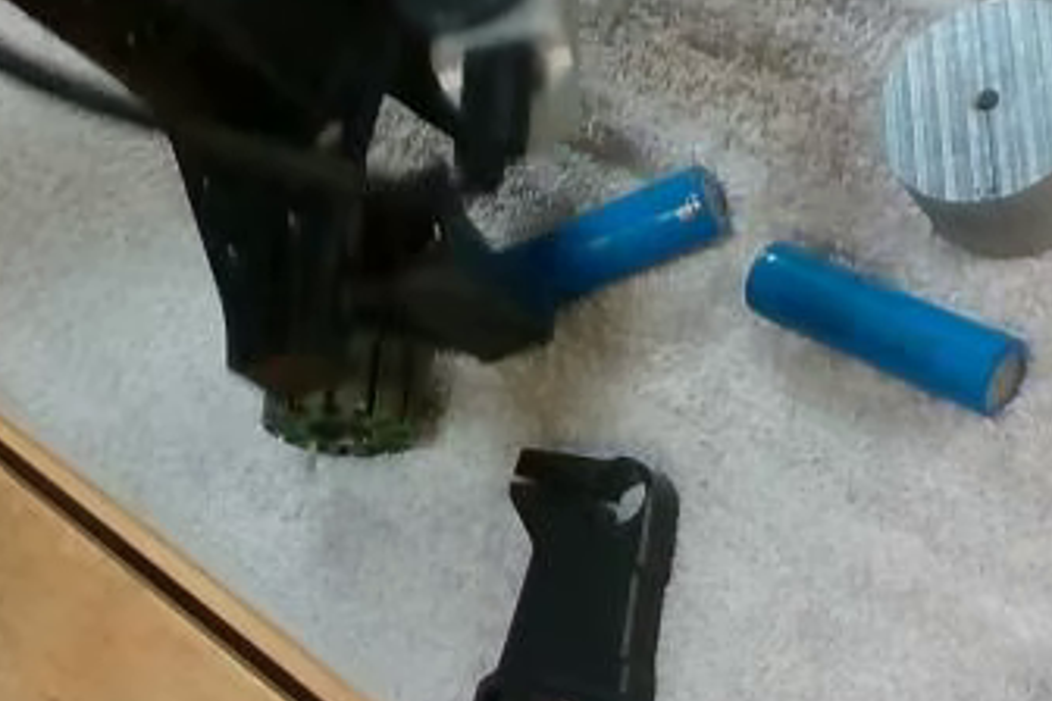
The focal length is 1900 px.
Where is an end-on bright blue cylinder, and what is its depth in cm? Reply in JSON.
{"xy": [674, 217], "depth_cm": 46.0}
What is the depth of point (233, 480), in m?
0.523
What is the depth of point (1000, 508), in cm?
41.0
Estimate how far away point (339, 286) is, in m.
0.393
